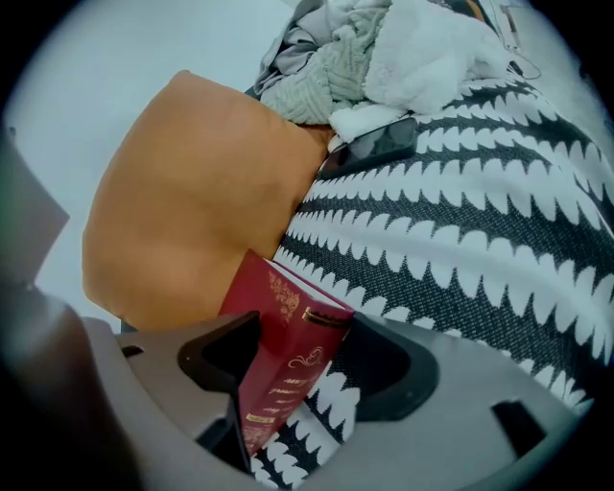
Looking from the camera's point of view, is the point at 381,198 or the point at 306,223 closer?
the point at 381,198

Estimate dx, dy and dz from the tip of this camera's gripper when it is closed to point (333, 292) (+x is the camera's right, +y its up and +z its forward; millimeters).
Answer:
(29, 8, 20)

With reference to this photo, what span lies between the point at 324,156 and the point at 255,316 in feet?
0.940

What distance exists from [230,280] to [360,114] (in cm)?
33.2

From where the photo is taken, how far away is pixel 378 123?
17.1 cm

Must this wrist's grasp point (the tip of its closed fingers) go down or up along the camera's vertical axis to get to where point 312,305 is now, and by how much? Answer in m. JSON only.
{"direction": "up", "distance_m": 0.021}

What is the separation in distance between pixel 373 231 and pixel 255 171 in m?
0.190

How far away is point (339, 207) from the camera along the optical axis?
167 millimetres

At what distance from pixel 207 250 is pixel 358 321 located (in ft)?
0.688

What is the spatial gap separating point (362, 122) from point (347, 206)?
0.155 m

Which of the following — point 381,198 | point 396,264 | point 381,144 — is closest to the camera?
point 396,264

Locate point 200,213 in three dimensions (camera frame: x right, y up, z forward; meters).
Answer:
(-0.153, 0.041, 0.174)

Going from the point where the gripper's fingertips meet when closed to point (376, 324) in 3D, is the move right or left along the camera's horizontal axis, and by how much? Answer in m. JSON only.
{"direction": "right", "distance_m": 0.041}

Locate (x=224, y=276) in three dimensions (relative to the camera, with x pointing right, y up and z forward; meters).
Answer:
(-0.128, -0.053, 0.201)

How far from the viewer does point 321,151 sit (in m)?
0.255

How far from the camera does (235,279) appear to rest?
0.642 feet

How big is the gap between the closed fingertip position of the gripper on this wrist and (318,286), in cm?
4.0

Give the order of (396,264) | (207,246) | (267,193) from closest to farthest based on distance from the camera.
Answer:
(396,264), (207,246), (267,193)

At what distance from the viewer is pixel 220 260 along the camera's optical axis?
0.196m

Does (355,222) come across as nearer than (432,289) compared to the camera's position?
No

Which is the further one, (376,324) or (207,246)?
(207,246)

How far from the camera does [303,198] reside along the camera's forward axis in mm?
252

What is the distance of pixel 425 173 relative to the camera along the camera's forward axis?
3.95 inches

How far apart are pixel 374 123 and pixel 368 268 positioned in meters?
0.220

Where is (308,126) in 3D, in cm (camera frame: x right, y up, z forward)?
(0.0, 23.4, 24.6)

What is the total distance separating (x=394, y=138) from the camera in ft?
0.447

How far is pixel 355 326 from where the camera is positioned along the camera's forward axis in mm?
75
